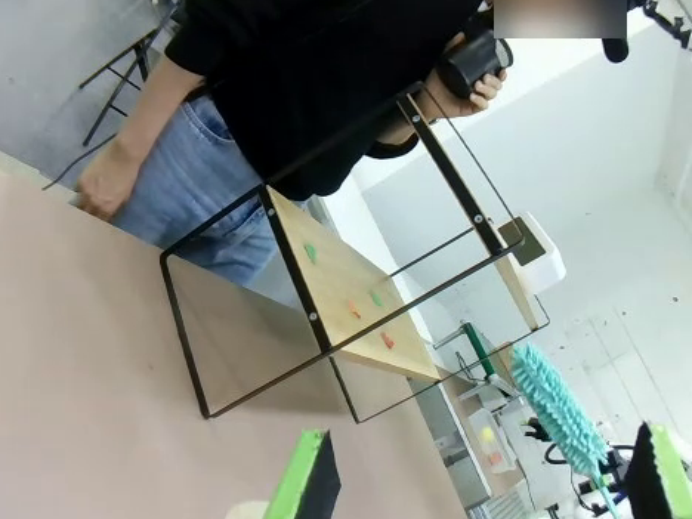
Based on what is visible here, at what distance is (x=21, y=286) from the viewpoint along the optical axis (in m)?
0.466

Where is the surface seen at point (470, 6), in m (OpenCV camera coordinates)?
(0.187, -0.384, 0.735)

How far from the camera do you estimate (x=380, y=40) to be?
28.59 inches

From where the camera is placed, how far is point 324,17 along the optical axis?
0.701 metres

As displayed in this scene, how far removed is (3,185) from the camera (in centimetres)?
51.1

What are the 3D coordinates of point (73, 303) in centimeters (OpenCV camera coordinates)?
(-30.2, 4.6, 54.0)

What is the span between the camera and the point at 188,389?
68.3 cm

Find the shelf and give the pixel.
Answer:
(351,292)

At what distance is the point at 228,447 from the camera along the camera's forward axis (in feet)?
2.275

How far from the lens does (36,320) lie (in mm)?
462

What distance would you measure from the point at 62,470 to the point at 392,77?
664 mm

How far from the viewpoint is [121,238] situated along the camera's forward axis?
0.740 m

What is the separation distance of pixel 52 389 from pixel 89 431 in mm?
54
